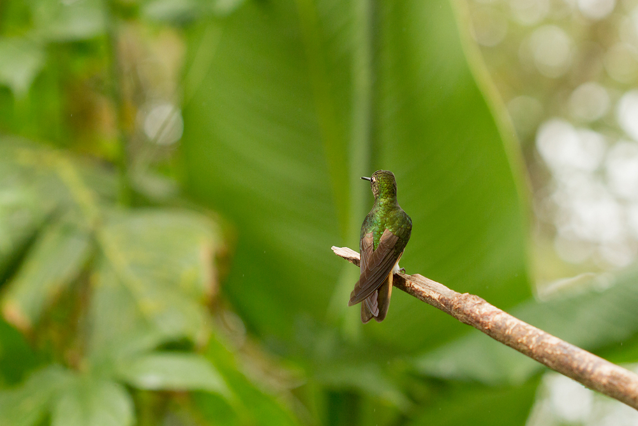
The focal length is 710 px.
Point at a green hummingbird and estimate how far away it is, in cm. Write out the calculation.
Location: (381, 248)
Edge pixels: (367, 322), (390, 171)
Size in the image = sqrt((390 - 367)**2 + (322 - 171)**2) = 153 px
Physical size ~ 7.9 cm
Depth = focal length * physical size / size in the image = 710 * 7.9 / 153 = 36.7 cm
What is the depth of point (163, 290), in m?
1.130
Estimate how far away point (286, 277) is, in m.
1.096
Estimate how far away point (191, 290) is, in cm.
112.6
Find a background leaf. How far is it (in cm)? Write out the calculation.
Location: (172, 372)
Edge pixels: (118, 368), (223, 380)
Size in the image = sqrt((223 - 118)**2 + (380 - 368)**2) = 106 px
Physical size ~ 13.9 cm
Depth = focal length * physical size / size in the image = 710 * 13.9 / 106 = 93.1 cm
